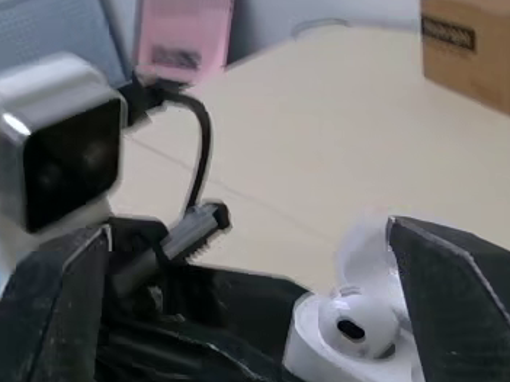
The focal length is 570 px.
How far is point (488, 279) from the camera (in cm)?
7.2
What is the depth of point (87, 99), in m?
0.184
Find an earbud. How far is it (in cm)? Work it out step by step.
Location: (358, 326)
Opposite edges: (321, 306), (394, 343)
Size in pixels = sqrt((394 - 321)^2 + (343 - 306)^2) = 82 px
Physical size ≈ 1.8 cm
Depth = focal length * physical size / size in pixels = 570 * 1.8 / 82 = 12.5 cm
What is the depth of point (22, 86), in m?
0.178
